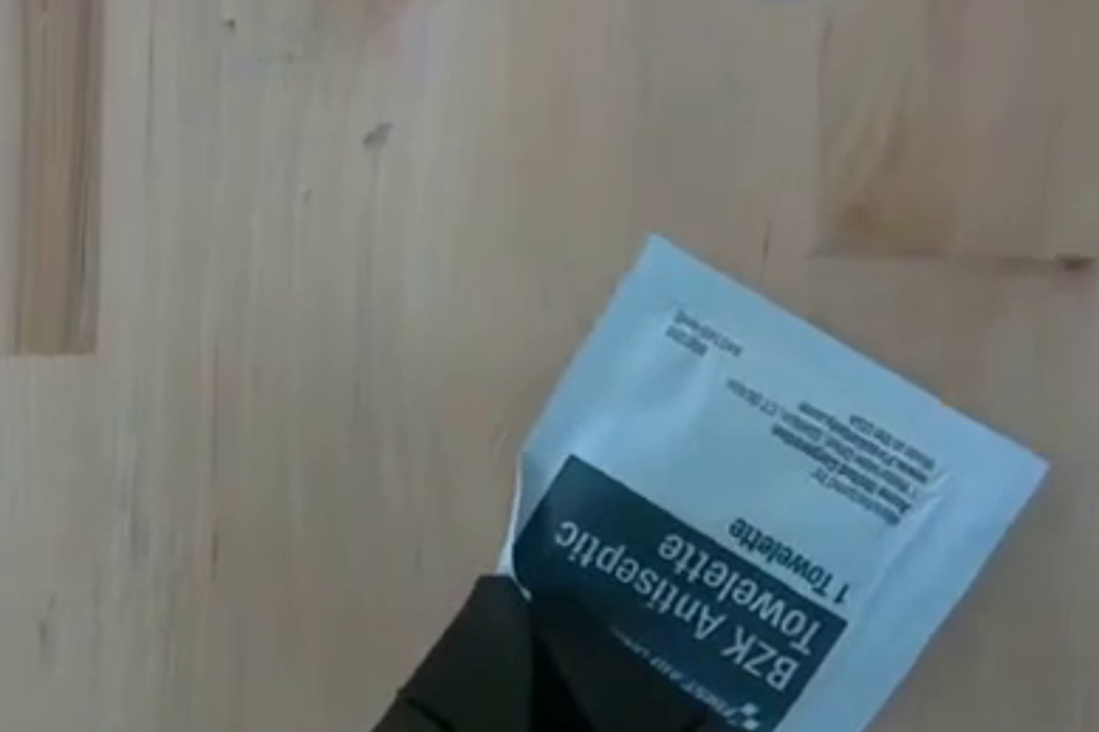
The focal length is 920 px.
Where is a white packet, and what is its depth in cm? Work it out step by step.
Pixel: (767, 504)
Edges: (561, 382), (939, 625)
Size in the image = √((939 − 561)² + (625 − 382)²) = 449 px
Actual size ≈ 5.1 cm
Depth = focal length × actual size / size in the image = 920 × 5.1 / 449 = 10.4 cm
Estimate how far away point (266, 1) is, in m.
0.106
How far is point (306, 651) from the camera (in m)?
0.108
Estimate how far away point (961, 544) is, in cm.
10.4
